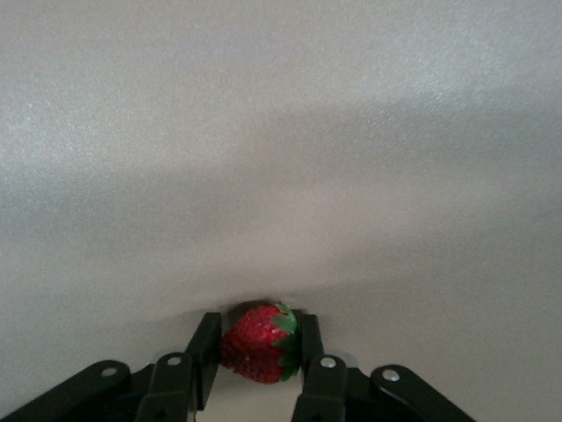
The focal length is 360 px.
What depth would a depth sensor at the camera report for the spot at (198,414), in inches? Answer in a sentence.
The camera's distance to the spot at (198,414) comes out to 6.6 in.
Tell me how far it is between the spot at (338,10) and the bright red strawberry located at (253,349). Measure in inches. Answer in a sentence.
Taking depth into account, the spot at (338,10) and the bright red strawberry located at (253,349) are 5.2 in apart.
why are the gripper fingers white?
They're black, not white.
How far off is the spot at (140,30) from whoever took this picture, in inches? Answer in a sentence.
Relative to the camera, the spot at (140,30) sits at a depth of 5.2 in.
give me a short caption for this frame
Strawberry between black gripper fingers
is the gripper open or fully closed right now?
It's partly open, with the fingers on either side of a strawberry.
Compared with the bright red strawberry located at (253,349), is the spot at (12,373) closer to the camera?
no
